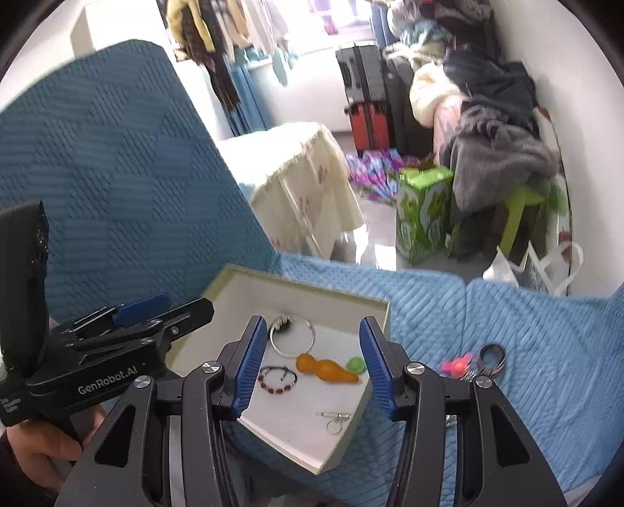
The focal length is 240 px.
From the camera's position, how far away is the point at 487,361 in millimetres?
236

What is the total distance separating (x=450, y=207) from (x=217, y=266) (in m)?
0.816

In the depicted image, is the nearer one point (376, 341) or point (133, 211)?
point (376, 341)

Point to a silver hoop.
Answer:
[293, 335]

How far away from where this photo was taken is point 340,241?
3.602 feet

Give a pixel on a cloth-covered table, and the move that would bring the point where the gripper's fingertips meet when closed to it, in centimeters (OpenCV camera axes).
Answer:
(296,172), offset (-3.5, -26.5, 46.2)

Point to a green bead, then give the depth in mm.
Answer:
(356, 364), 291 mm

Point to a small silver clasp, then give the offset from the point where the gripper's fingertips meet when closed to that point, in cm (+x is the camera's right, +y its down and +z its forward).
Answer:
(335, 420), offset (3.1, 16.5, 12.2)

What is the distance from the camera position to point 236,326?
0.377 m

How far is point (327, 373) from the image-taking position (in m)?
0.287

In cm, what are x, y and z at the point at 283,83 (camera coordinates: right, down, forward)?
(-18.6, -122.6, 132.6)

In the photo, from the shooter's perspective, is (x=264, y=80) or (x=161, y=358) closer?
(x=161, y=358)

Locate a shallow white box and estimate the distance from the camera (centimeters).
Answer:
[234, 285], 36.2 centimeters

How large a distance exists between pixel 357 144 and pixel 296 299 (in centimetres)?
149.3

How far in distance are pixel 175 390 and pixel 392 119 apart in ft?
5.203

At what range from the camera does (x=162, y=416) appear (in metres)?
0.061

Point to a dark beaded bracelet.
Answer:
(278, 379)

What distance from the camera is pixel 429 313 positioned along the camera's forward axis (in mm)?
319

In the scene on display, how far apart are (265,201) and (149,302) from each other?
364 mm

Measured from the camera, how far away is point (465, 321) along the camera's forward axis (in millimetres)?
287

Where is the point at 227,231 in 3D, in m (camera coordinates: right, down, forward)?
(-0.134, -0.047, 0.375)

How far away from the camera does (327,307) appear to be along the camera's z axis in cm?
29.6

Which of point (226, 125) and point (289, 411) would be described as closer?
point (289, 411)
